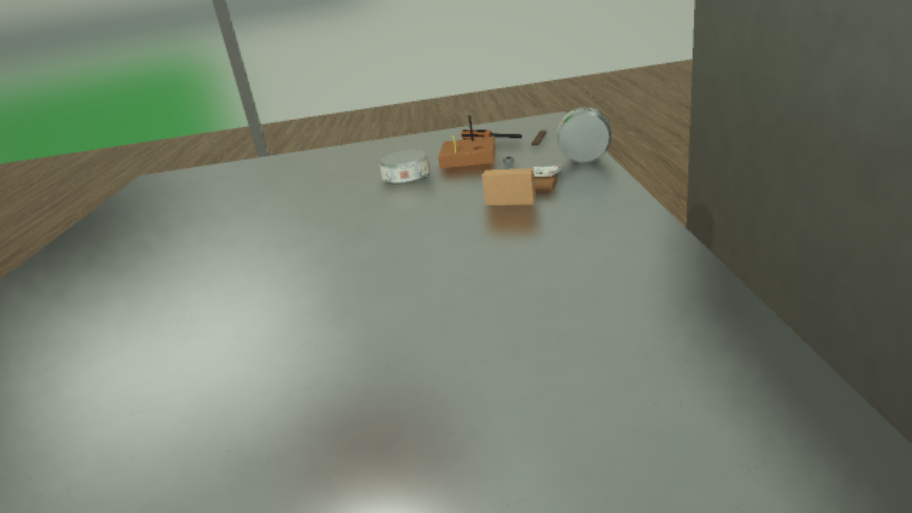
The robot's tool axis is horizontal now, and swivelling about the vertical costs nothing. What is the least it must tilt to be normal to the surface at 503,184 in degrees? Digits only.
0
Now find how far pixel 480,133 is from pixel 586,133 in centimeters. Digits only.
27.5
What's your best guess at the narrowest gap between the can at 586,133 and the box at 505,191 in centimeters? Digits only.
14.6
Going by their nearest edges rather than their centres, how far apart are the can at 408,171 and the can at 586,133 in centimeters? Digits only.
21.8
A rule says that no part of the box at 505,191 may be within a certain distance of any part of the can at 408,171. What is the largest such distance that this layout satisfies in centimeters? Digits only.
17.1
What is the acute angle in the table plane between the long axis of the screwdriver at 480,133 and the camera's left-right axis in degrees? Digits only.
33
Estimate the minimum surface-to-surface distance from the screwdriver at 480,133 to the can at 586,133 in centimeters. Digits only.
14.8
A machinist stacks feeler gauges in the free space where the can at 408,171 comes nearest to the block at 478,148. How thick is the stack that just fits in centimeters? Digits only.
1.8
